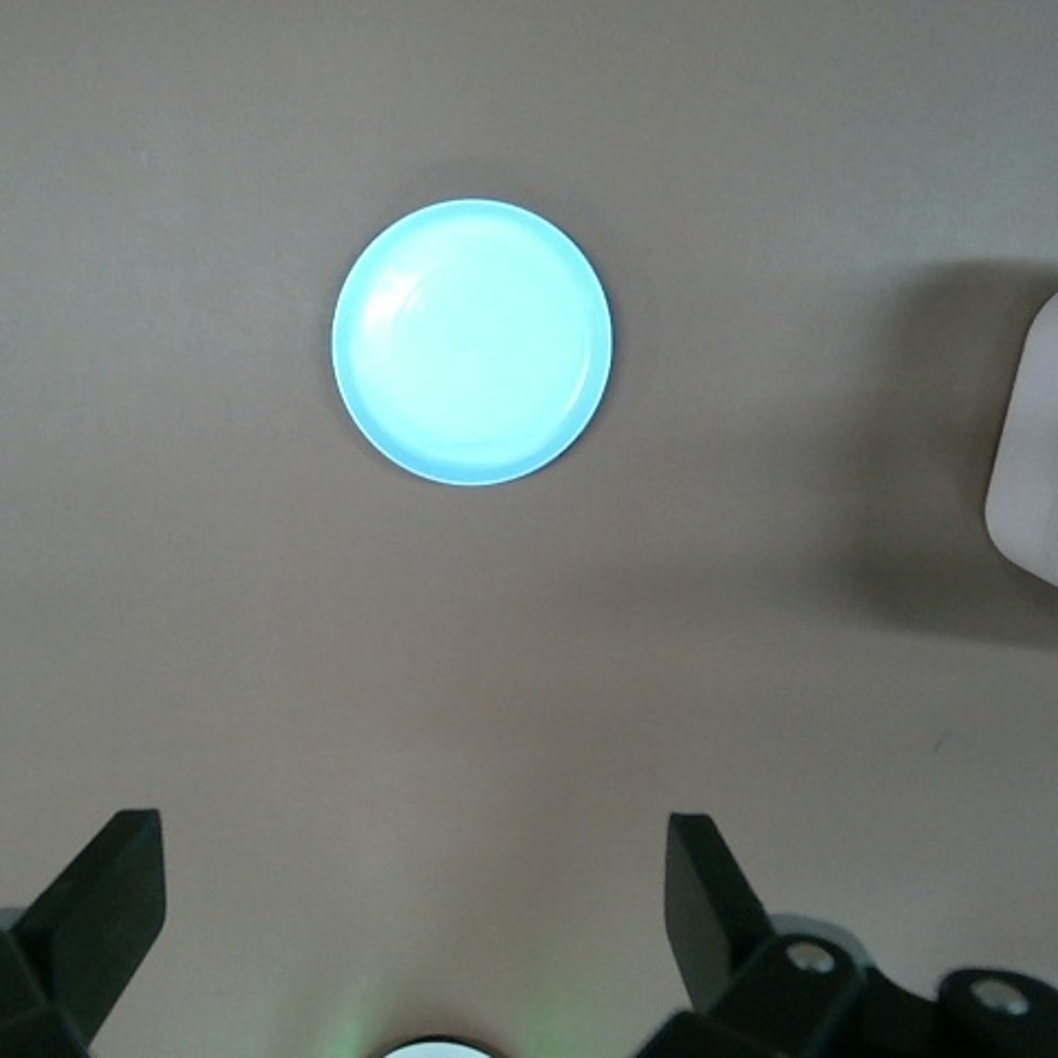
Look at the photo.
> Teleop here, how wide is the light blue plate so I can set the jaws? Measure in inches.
7.3
